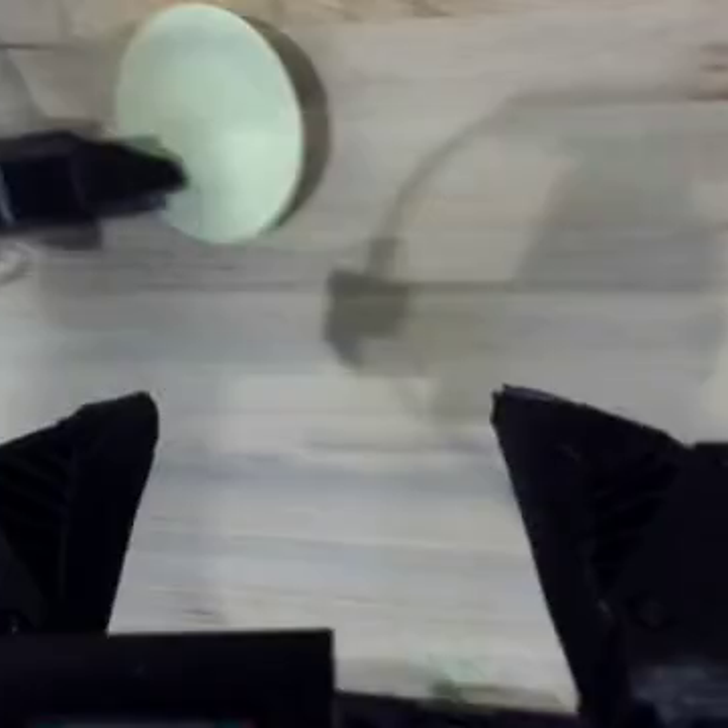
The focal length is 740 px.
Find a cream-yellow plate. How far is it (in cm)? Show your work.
Location: (205, 102)
Edges: (164, 149), (289, 79)
Apparent size = sqrt((289 - 164)^2 + (149 - 79)^2) = 143 px
True size ≈ 7.6 cm
Depth = focal length * true size / apparent size = 740 * 7.6 / 143 = 39.3 cm
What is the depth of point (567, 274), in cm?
37.6
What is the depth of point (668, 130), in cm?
35.6
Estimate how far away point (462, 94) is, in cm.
36.9
